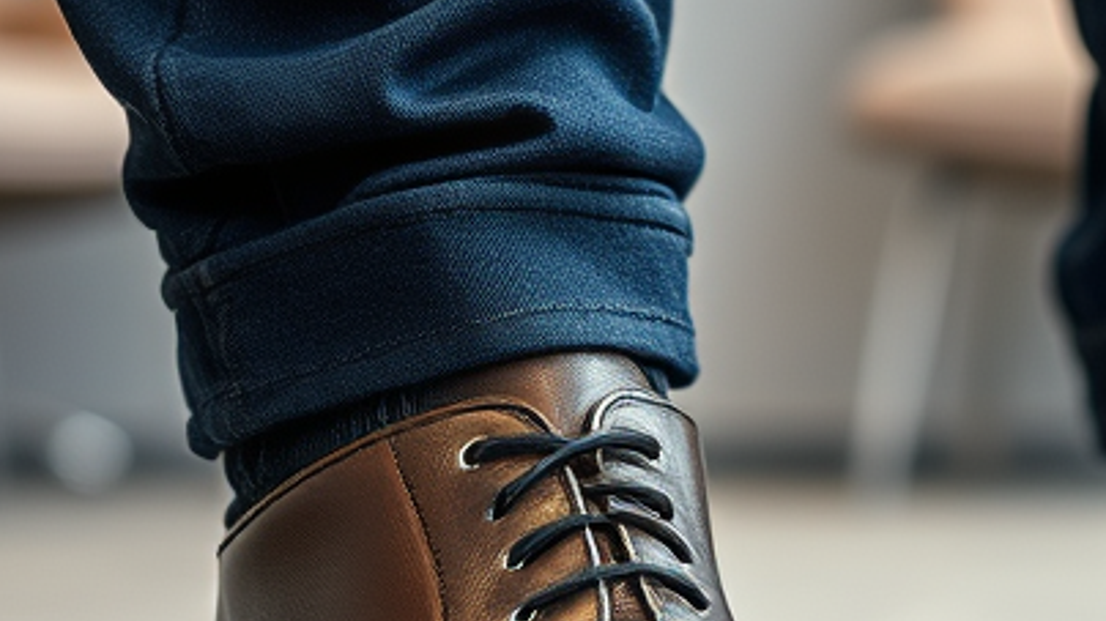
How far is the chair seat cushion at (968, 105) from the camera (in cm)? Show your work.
Endpoints: (848, 73), (1087, 102)
Real span ≈ 21.7 cm
Span in pixels = √((1087 − 848)² + (102 − 73)²) = 241 px
Focal length ≈ 2590 px
Depth = focal length × real span ÷ span in pixels = 2590 × 21.7 ÷ 241 = 233.2 cm
